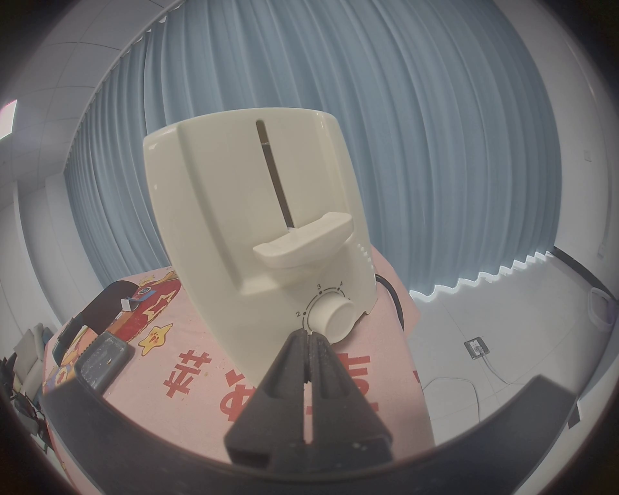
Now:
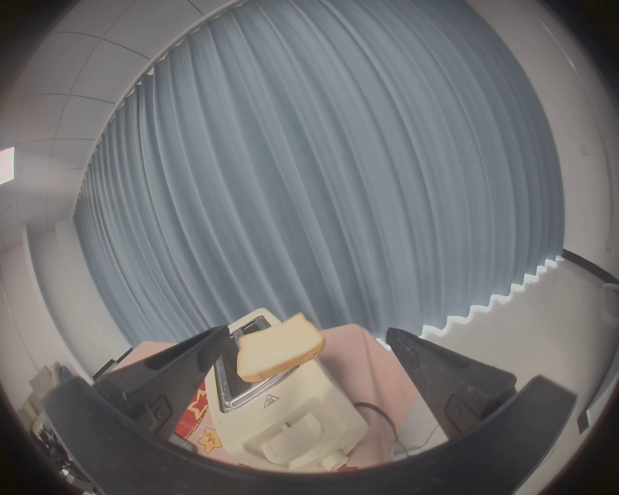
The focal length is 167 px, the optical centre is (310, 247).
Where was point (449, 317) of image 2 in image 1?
[436, 285]
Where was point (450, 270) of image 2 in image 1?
[443, 232]
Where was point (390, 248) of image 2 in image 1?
[385, 197]
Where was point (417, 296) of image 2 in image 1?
[408, 254]
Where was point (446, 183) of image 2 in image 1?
[446, 143]
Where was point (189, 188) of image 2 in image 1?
hidden
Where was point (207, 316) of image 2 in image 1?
hidden
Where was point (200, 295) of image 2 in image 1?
hidden
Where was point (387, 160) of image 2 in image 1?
[390, 110]
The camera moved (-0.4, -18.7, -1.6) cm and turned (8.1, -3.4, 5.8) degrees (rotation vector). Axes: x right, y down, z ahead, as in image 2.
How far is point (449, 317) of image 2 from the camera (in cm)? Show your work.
Same point in image 1: (436, 285)
Lens distortion: too large to triangulate
Estimated depth ≈ 89.8 cm
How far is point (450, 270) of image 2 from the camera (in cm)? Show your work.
Same point in image 1: (443, 232)
Lens distortion: too large to triangulate
Estimated depth ≈ 79.7 cm
